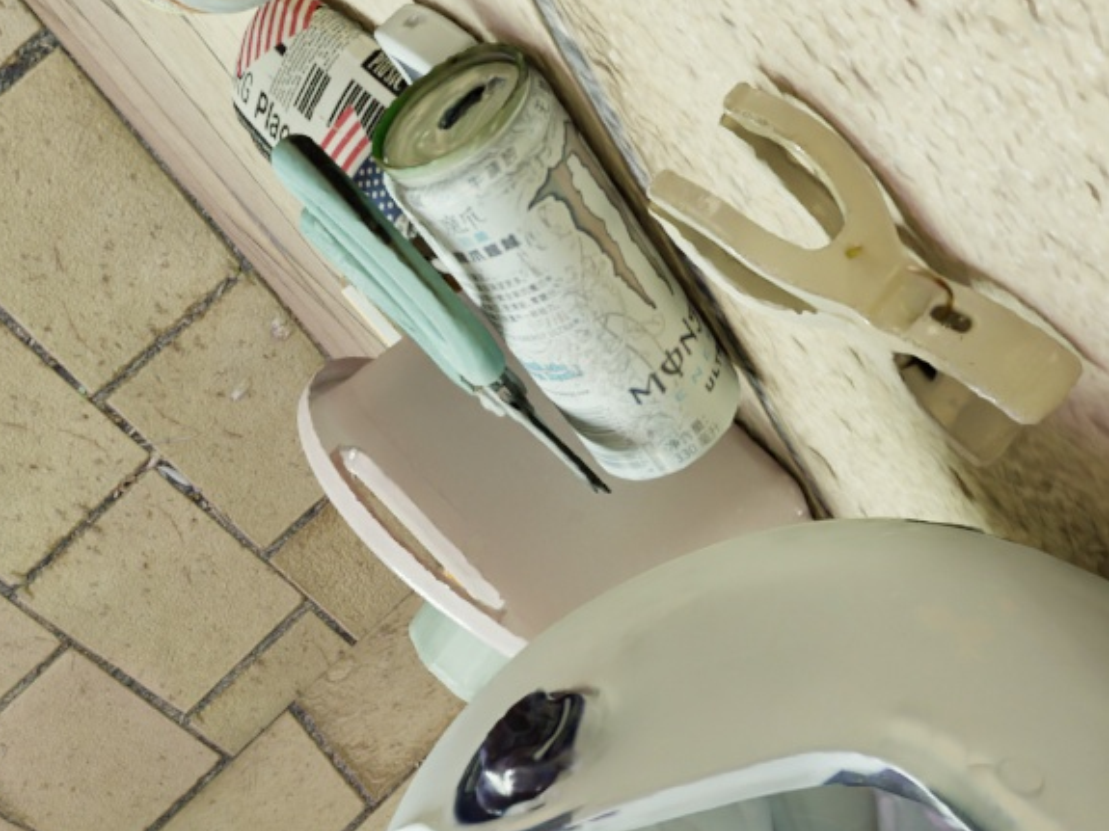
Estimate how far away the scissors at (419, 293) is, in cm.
61.3
